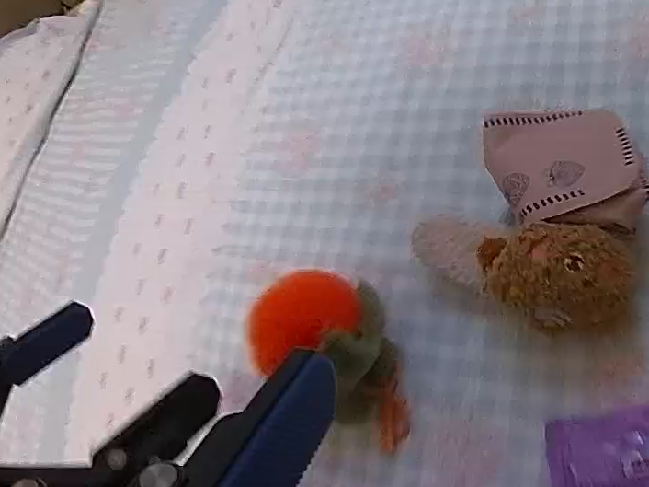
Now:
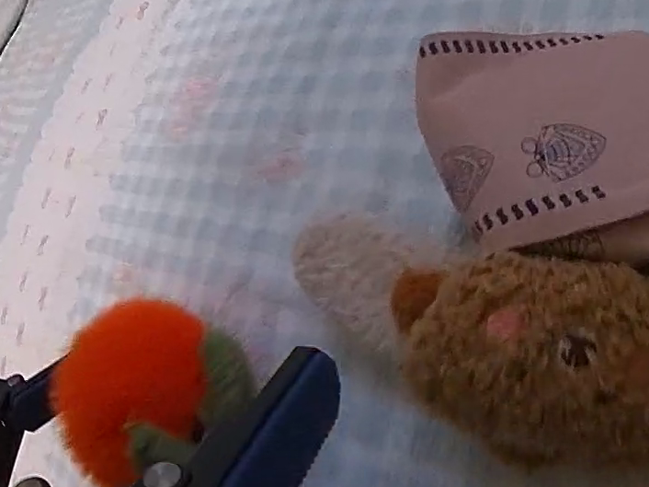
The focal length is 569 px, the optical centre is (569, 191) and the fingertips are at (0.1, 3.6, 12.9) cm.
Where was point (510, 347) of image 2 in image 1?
[543, 262]
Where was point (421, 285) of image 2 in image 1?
[494, 243]
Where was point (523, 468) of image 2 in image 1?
[549, 333]
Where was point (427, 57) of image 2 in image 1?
[489, 127]
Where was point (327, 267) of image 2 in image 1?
[435, 242]
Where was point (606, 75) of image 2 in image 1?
[584, 134]
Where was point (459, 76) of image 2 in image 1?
[507, 137]
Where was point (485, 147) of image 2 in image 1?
[525, 174]
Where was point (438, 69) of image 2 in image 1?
[496, 134]
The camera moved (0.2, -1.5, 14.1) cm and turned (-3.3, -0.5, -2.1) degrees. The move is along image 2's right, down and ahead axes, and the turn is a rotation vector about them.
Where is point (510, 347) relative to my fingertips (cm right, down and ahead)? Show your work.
Match in image 1: (543, 262)
Lens distortion: small
Corrected for the turn = (543, 262) rotated by (3.3, 0.5, 2.1) degrees = (546, 228)
Parallax in y = 228 - 347 = -119 px
Pixels from centre = 228 - 191 = 37 px
Depth = (focal length * move down - pixels from centre * move ahead) / parallax = (569 * (-1.5) - 37 * 14.1) / (-119) = (-853.5 - 521.7) / (-119) = -1375.2 / (-119) = 11.6 cm
Right of the camera = (x - centre x) * depth / focal length = (510 - 569) * 11.6 / 569 = -1.2 cm
Down from the camera = (y - centre y) * depth / focal length = (347 - 191) * 11.6 / 569 = 3.2 cm
From the fingertips = (right, down, depth) - fingertips = (-1.2, 3.2, 11.6) - (0.1, 3.6, 12.9) = (-1.3, -0.4, -1.3) cm
Would the fingertips close on that exact spot? yes
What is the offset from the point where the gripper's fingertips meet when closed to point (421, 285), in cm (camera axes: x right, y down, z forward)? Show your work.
Match in image 1: (494, 243)
Lens distortion: small
Corrected for the turn = (494, 243) rotated by (3.3, 0.5, 2.1) degrees = (498, 207)
Parallax in y = 207 - 285 = -78 px
Pixels from centre = 207 - 191 = 16 px
Depth = (focal length * move down - pixels from centre * move ahead) / parallax = (569 * (-1.5) - 16 * 14.1) / (-78) = (-853.5 - 225.6) / (-78) = -1079.1 / (-78) = 13.8 cm
Right of the camera ≈ -3.7 cm
Down from the camera ≈ 2.4 cm
From the fingertips = (right, down, depth) - fingertips = (-3.7, 2.4, 13.8) - (0.1, 3.6, 12.9) = (-3.8, -1.2, 0.9) cm
Would the fingertips close on that exact spot? maybe
